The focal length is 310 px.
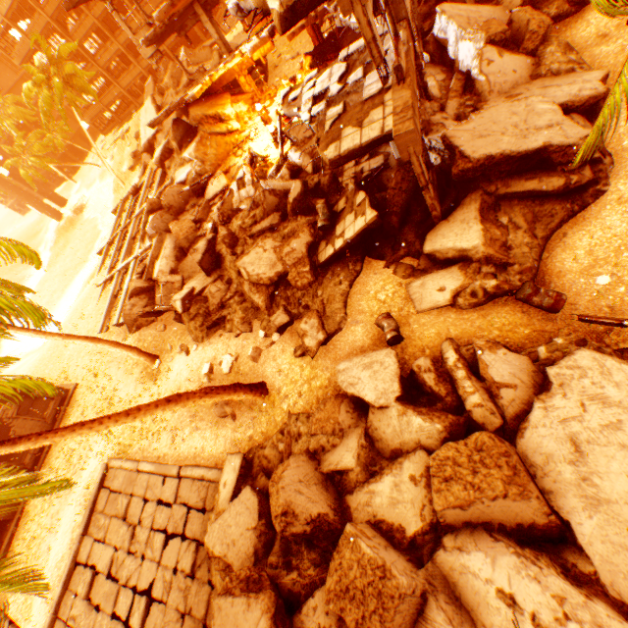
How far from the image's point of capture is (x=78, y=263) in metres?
40.7

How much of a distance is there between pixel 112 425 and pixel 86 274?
35971 mm

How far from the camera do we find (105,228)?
40.8 metres

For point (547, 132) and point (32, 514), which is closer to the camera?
point (547, 132)

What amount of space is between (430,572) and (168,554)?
9030 mm

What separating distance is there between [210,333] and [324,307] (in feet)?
18.6

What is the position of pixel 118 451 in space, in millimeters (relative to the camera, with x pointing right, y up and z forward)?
(-8816, -6209, 14141)

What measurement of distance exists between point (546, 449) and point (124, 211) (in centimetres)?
3498

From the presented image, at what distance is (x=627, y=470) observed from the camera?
5.21 metres

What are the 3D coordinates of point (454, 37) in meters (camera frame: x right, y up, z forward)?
(5.19, 10.17, 11.56)

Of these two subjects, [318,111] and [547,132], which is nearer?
[547,132]

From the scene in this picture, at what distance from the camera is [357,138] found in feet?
24.6

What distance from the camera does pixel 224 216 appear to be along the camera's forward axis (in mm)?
14359

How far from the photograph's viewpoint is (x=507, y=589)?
15.0 ft

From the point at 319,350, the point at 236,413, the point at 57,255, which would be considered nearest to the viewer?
the point at 319,350

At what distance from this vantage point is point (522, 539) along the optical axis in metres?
5.26

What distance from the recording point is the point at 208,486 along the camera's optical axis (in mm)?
10328

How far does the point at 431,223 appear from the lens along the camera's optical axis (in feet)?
32.0

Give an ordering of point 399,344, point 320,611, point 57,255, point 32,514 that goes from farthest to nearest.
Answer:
point 57,255 → point 32,514 → point 399,344 → point 320,611

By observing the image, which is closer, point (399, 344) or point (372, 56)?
point (372, 56)

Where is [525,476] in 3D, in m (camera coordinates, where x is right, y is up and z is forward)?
(3.43, -2.63, 5.09)

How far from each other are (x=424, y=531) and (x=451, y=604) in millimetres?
1063

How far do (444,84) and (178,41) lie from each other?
42668mm
